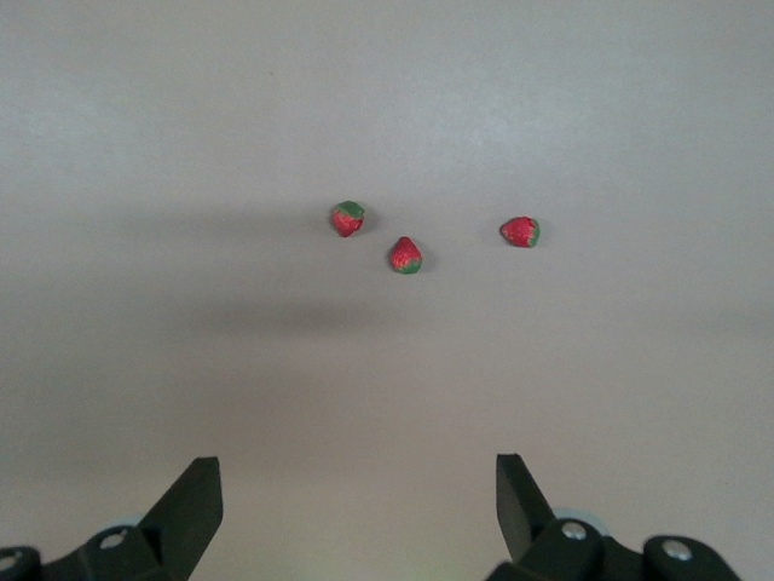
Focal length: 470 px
For the small red strawberry at (347, 214), the width is 3 cm.
The small red strawberry at (347, 214) has a depth from the camera of 46 cm.
